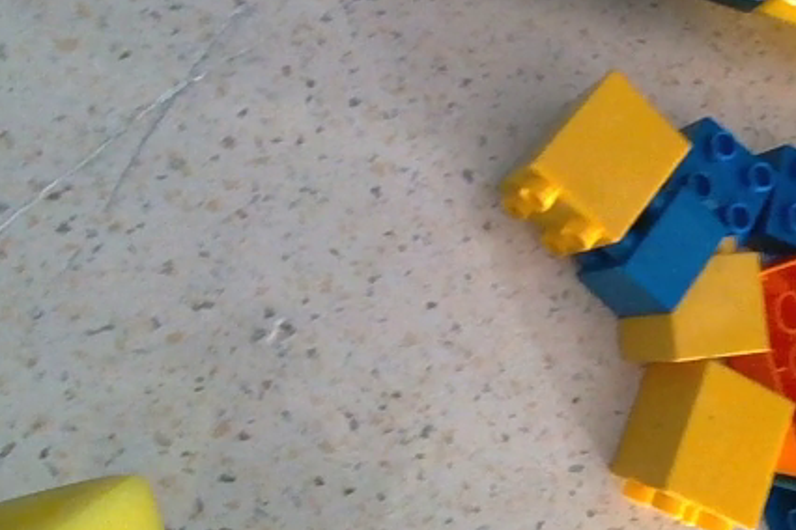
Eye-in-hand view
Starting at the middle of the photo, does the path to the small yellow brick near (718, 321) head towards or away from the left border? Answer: Away from.
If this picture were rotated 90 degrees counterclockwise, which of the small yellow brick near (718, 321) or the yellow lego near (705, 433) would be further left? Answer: The small yellow brick.
